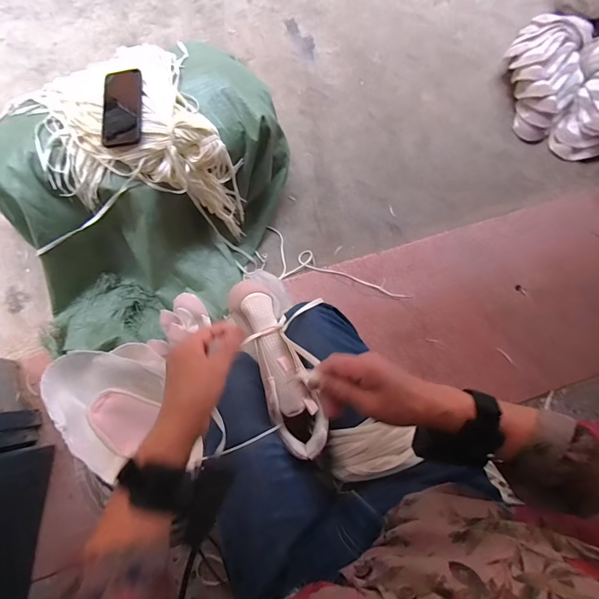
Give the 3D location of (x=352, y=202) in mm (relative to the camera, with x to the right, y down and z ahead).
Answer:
(162, -296, 1082)

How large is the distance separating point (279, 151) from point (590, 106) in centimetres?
105.9

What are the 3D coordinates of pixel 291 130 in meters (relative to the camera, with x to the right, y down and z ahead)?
(-0.027, -0.553, 1.159)

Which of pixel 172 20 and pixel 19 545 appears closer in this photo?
pixel 19 545

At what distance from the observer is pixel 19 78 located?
124.4 cm

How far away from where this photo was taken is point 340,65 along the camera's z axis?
49.51 inches

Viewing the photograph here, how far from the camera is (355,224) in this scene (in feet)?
3.486

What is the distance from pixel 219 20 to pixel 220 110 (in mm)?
838

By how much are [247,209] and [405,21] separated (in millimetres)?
1040

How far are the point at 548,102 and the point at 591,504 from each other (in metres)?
1.286

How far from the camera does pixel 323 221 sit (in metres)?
1.050

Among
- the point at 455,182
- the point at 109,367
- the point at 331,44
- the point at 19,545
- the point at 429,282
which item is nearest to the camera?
the point at 109,367

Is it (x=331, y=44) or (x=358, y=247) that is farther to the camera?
(x=331, y=44)

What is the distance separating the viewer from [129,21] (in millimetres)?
1342

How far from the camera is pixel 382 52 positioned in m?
1.289

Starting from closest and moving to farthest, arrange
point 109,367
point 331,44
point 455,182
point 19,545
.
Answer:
1. point 109,367
2. point 19,545
3. point 455,182
4. point 331,44

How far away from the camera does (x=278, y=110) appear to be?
3.869ft

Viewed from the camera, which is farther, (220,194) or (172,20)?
(172,20)

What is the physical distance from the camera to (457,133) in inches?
46.42

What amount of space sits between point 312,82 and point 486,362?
1062mm

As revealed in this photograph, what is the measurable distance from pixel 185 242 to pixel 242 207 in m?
0.174

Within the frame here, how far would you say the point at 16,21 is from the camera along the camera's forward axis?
130.8 cm

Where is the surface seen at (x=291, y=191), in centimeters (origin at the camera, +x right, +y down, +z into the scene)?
(-2.5, -32.6, 107.3)
